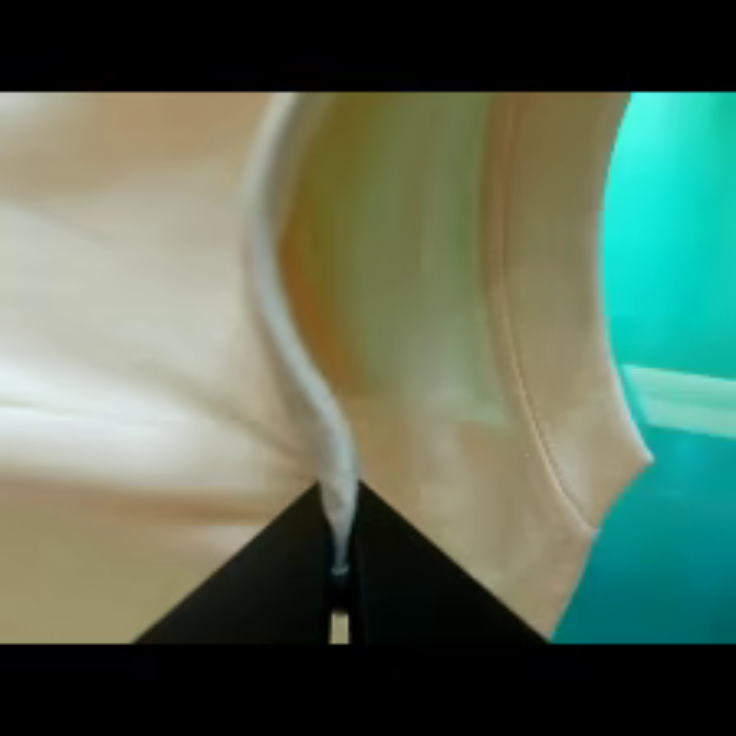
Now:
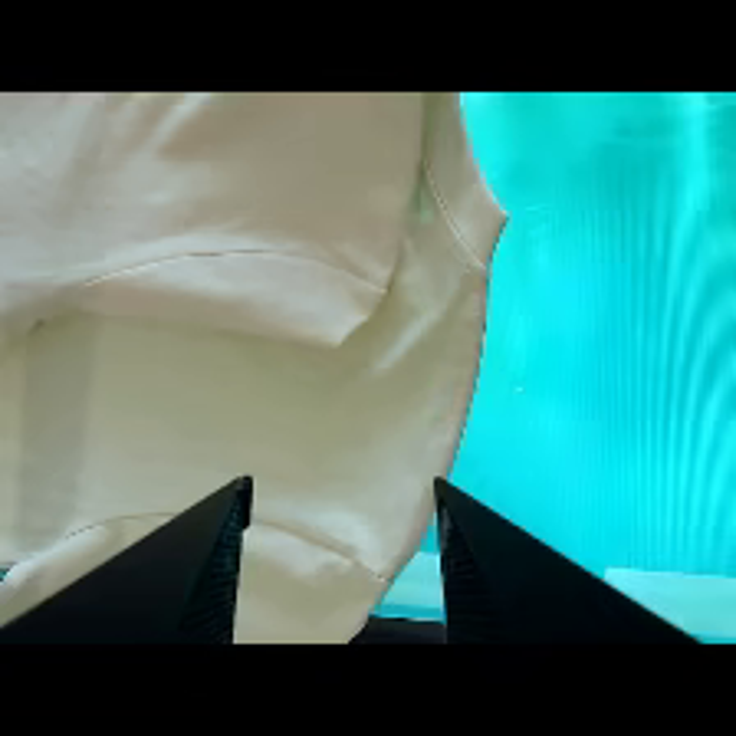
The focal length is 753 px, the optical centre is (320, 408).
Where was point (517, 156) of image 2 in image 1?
[667, 326]
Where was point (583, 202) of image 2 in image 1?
out of view
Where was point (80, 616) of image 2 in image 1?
on the gripper
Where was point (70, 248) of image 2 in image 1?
out of view
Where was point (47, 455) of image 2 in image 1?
out of view
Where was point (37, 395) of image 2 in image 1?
out of view
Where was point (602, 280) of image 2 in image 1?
out of view
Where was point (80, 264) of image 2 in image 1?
out of view
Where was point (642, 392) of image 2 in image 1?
out of view
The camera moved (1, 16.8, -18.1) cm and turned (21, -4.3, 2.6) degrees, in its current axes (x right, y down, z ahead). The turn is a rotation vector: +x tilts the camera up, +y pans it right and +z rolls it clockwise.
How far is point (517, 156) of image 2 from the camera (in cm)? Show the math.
In image 1: (667, 326)
Lens distortion: small
Corrected for the turn = (667, 326) rotated by (-21, 4.3, -2.6) degrees = (750, 591)
Disparity in y = 591 − 156 = 435 px
Pixels from centre = 591 − 408 = 183 px
Depth = (focal length × move down − pixels from centre × move ahead) / disparity = (753 × 16.8 − 183 × (-18.1)) / 435 = (12650.4 − (-3312.3)) / 435 = 15962.7 / 435 = 36.7 cm
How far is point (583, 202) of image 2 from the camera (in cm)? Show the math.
In image 1: out of view, so can't triangulate
Depth ≈ 36.1 cm
